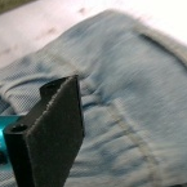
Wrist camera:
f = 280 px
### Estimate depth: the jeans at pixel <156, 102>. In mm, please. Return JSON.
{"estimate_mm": 161}

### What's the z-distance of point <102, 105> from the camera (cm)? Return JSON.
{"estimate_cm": 17.0}

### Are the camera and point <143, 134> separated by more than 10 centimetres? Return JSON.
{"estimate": true}

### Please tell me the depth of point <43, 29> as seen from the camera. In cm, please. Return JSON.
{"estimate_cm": 34.1}

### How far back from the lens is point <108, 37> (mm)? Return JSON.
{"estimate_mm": 207}

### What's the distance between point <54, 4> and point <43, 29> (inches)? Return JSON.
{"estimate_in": 2.2}

